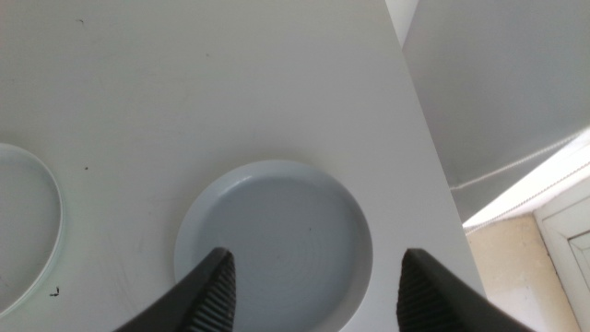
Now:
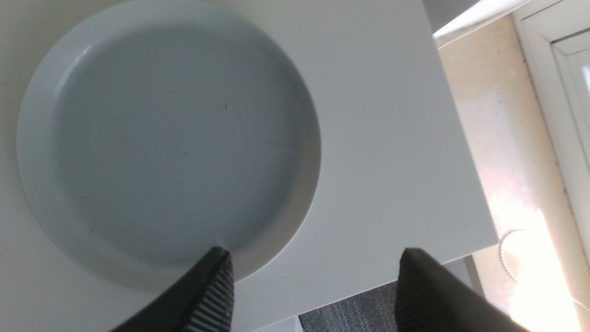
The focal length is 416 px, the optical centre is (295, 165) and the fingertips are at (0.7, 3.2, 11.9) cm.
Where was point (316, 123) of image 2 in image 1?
[370, 244]
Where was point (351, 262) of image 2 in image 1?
out of view
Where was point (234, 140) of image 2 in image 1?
[312, 252]
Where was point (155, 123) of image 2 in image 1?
[261, 234]
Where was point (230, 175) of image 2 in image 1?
[307, 275]
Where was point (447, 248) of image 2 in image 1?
out of view
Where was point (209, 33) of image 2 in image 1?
[306, 183]
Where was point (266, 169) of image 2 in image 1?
[332, 273]
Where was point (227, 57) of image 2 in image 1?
[315, 199]
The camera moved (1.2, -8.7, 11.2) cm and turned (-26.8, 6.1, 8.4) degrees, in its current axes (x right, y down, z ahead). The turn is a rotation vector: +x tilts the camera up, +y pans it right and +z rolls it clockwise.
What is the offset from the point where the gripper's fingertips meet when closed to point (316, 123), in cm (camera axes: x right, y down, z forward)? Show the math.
Match in image 1: (370, 244)
Lens distortion: small
With the camera's turn undone = (370, 244) rotated by (26.8, -6.1, -8.4) degrees = (322, 37)
Shift in y = 37 - 123 = -86 px
Pixels from centre = 37 - 165 = -128 px
Depth = (focal length × move down - pixels from centre × move ahead) / shift = (416 × (-8.7) - (-128) × 11.2) / (-86) = (-3619.2 - (-1433.6)) / (-86) = -2185.6 / (-86) = 25.4 cm
Right of the camera = (x - centre x) × depth / focal length = (316 - 295) × 25.4 / 416 = 1.3 cm
Down from the camera = (y - centre y) × depth / focal length = (123 - 165) × 25.4 / 416 = -2.6 cm
Offset = (right, down, depth) - fingertips = (1.3, -2.6, 25.4) - (0.7, 3.2, 11.9) = (0.6, -5.8, 13.5) cm
Between the fingers? no
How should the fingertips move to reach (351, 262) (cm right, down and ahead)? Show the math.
Match in image 1: out of view, so can't triangulate
Estimated depth ≈ 26.8 cm
Right of the camera = (x - centre x) × depth / focal length = (351 - 295) × 26.8 / 416 = 3.6 cm
Down from the camera = (y - centre y) × depth / focal length = (262 - 165) × 26.8 / 416 = 6.2 cm
Offset = (right, down, depth) - fingertips = (3.6, 6.2, 26.8) - (0.7, 3.2, 11.9) = (2.9, 3.0, 14.9) cm
Between the fingers? no
